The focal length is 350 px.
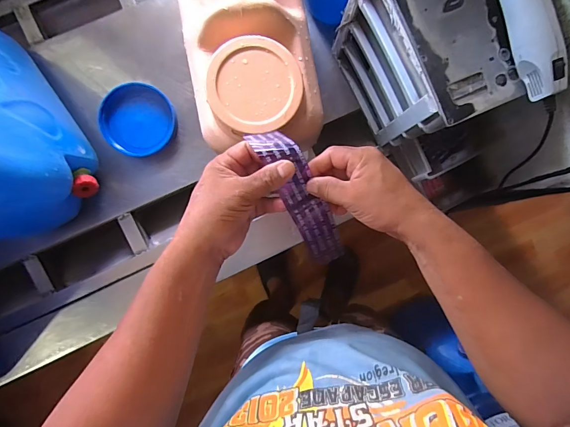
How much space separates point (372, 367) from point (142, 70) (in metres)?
0.64

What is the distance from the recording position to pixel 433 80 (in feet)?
1.25

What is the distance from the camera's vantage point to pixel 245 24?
0.39 m

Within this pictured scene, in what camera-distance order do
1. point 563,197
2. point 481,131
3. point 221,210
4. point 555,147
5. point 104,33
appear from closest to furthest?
point 221,210
point 555,147
point 481,131
point 104,33
point 563,197

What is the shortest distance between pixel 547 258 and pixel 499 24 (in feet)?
4.16

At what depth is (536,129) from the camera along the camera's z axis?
1.437ft

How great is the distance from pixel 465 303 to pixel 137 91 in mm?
614

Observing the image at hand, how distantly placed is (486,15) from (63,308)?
30.98 inches

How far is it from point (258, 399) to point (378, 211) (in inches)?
7.75

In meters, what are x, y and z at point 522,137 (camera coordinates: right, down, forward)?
(0.334, -0.107, 0.460)

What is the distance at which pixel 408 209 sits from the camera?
0.990 feet

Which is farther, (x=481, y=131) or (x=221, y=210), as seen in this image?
(x=481, y=131)

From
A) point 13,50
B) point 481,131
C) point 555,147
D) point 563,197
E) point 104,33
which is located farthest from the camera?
point 563,197

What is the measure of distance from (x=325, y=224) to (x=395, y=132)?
9.98 inches

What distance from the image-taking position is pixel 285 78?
1.248ft

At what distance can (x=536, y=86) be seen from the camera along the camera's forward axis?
1.185 ft

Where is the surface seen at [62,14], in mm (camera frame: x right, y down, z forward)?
(-406, -366, 677)

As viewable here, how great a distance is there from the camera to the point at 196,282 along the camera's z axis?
12.56 inches

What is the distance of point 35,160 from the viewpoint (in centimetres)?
45.4

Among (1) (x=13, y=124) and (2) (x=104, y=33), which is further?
(2) (x=104, y=33)

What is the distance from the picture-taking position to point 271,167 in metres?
0.32

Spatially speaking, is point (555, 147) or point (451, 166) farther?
point (451, 166)

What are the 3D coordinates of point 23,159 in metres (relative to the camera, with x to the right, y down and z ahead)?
(-0.304, -0.063, 0.437)
